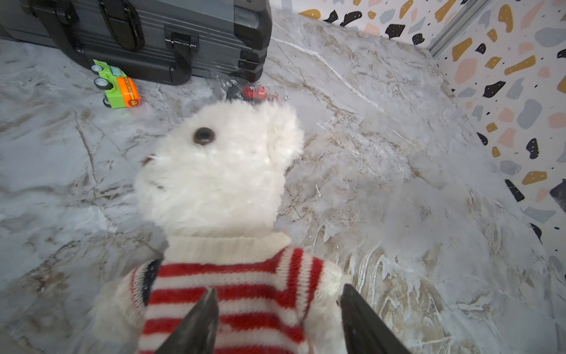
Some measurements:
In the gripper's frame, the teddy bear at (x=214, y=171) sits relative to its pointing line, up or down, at 3.4 centimeters up.
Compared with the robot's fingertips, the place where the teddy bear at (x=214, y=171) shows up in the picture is higher.
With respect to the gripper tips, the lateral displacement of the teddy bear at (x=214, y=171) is 4.4 centimeters to the left.
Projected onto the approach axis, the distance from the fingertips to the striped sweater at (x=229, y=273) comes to 3.0 centimeters.
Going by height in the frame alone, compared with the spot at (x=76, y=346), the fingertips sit higher.
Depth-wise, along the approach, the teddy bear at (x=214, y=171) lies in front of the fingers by 6.8 centimeters.
